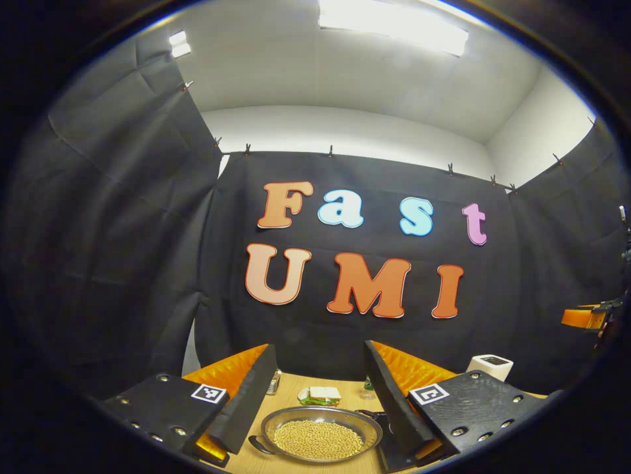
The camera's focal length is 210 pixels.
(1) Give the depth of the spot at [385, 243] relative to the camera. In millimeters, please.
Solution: 958 mm.
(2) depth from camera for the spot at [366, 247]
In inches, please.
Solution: 38.1 in.
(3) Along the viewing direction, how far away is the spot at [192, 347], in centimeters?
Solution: 76.1 cm.
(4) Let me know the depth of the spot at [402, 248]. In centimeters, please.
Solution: 92.9 cm.
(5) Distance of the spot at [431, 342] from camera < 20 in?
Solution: No.
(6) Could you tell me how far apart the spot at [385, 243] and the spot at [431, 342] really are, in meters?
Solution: 0.576 m.
